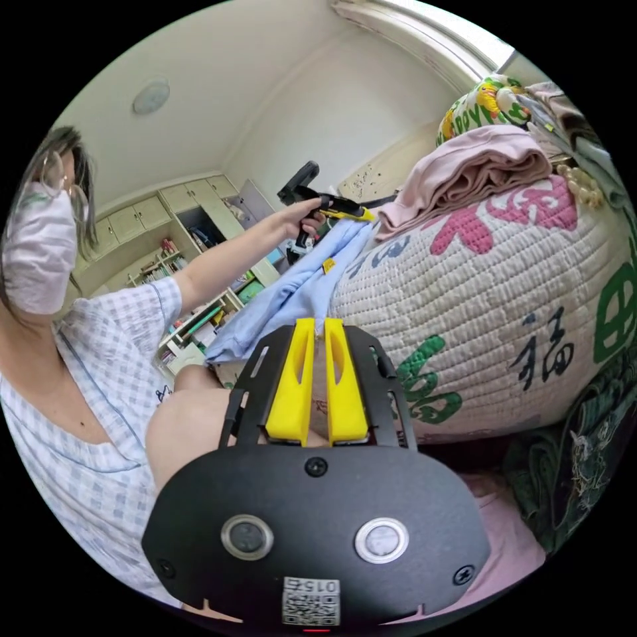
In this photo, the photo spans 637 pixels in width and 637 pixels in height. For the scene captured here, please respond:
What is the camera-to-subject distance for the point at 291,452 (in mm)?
47

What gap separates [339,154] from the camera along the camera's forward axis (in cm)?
165.8

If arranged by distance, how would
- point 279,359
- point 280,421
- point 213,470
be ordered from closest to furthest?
point 213,470, point 280,421, point 279,359

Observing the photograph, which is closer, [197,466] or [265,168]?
[197,466]

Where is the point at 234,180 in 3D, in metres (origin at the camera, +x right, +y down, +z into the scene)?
(-1.421, -2.405, 2.449)

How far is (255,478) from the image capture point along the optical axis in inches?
1.54

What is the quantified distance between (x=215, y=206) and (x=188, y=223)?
0.50 m

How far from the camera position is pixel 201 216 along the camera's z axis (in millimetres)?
2235

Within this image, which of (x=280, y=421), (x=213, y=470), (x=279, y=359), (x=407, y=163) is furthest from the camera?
(x=407, y=163)

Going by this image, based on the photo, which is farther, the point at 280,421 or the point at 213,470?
the point at 280,421

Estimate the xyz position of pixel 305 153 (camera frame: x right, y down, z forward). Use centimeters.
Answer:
(-15.4, -214.3, 180.5)

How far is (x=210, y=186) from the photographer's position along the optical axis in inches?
87.72

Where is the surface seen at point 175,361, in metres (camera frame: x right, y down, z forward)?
(-1.514, 0.437, 1.609)

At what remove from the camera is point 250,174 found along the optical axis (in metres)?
2.30

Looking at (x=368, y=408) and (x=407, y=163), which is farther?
(x=407, y=163)

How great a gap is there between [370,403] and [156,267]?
119.01 inches

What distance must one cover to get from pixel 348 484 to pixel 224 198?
344.2 centimetres

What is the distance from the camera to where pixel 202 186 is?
2123mm

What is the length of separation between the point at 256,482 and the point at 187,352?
86.90 inches

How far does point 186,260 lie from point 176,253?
0.20 meters

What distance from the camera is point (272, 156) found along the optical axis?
1.98 m

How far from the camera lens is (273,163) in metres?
2.05

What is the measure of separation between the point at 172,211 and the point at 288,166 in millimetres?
1694
